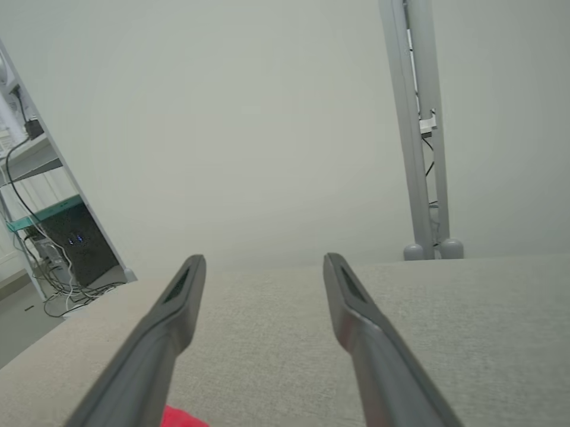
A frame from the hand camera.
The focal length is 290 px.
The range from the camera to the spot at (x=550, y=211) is 53 cm.
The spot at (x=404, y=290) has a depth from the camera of 34 cm.
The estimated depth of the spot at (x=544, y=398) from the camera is 18 cm.
